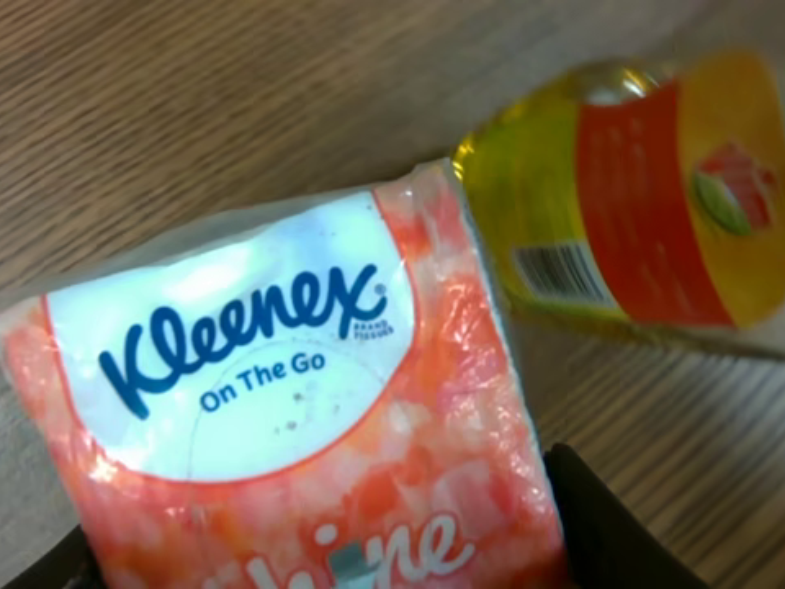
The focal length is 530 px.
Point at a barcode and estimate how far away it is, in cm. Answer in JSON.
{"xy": [560, 269], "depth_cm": 11.9}
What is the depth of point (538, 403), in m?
0.189
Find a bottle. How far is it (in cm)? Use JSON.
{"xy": [672, 180], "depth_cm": 8.1}
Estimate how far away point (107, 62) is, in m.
0.153
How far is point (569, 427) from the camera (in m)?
0.193
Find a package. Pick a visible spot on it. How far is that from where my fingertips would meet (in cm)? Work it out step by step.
Where the fingertips would meet: pixel (354, 483), depth ~ 9.5 cm
Package: pixel (265, 377), depth ~ 5.5 cm
Ahead = object depth - fingertip depth = 5.5 - 9.5 = -4.0 cm
Right of the fingertips ~ -0.9 cm
Down from the fingertips ~ -2.5 cm
Straight-line distance = sqrt(ahead**2 + right**2 + down**2) = sqrt((-4.0)**2 + (-0.9)**2 + (-2.5)**2) = 4.8 cm
